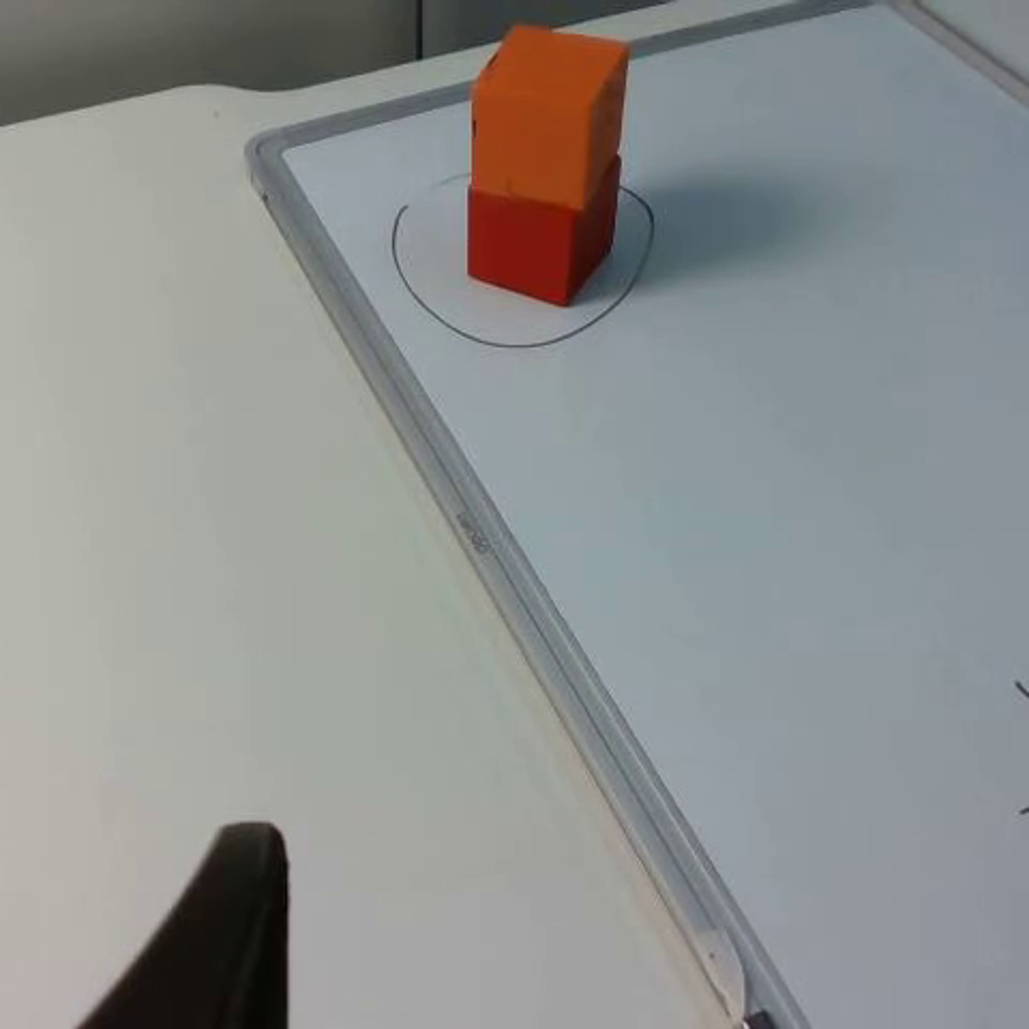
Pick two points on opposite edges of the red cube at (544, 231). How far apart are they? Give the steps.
Real size: about 6.4 cm
Opposite edges: (468, 231), (612, 231)
Apparent size = 612 - 468 = 144 px
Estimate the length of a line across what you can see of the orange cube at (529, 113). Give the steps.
Real size: about 6.2 cm
Opposite edges: (472, 104), (620, 128)
Apparent size = sqrt((620 - 472)^2 + (128 - 104)^2) = 150 px
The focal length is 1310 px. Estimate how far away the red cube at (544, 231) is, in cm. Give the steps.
Depth = focal length * real size / apparent size = 1310 * 6.4 / 144 = 58.2 cm
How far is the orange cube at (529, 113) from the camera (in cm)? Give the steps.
Depth = focal length * real size / apparent size = 1310 * 6.2 / 150 = 54.1 cm
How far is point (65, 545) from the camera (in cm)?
51.2
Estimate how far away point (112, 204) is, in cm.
66.3
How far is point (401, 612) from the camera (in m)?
0.482
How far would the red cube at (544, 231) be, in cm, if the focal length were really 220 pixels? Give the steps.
Depth = focal length * real size / apparent size = 220 * 6.4 / 144 = 9.8 cm
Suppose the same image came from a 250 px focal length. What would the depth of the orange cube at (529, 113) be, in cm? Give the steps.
Depth = focal length * real size / apparent size = 250 * 6.2 / 150 = 10.3 cm
